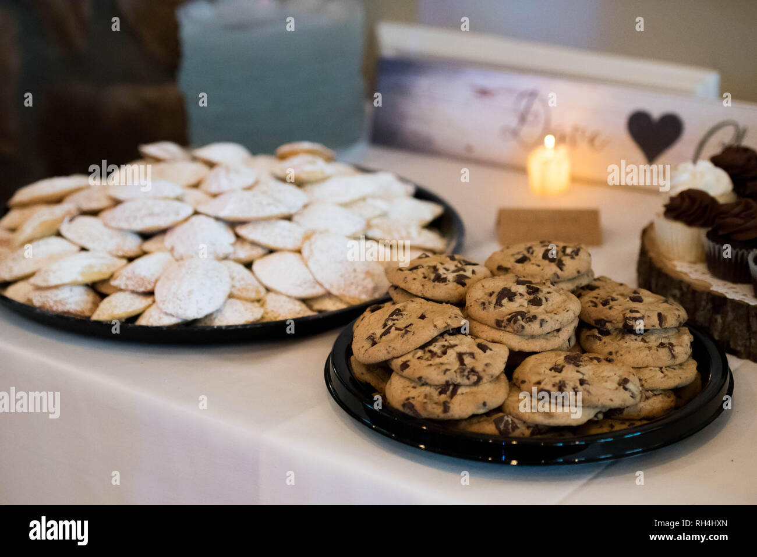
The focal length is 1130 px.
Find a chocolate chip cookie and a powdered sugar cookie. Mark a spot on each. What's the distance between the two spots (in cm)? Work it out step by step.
Chocolate chip cookie: pixel (580, 378), depth ≈ 72.4 cm
Powdered sugar cookie: pixel (159, 174), depth ≈ 104.2 cm
Difference in the image plane ≈ 37.0 cm
Depth difference = 104.2 - 72.4 = 31.8 cm
Total distance = √(difference in the image plane² + depth difference²) = √(37.0² + 31.8²) = 48.8 cm
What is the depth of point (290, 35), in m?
1.26
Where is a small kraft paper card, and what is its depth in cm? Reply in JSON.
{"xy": [549, 226], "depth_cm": 111.0}
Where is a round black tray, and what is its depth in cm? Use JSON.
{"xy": [534, 448], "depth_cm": 70.1}
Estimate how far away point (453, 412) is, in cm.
71.0
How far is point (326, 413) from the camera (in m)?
0.80
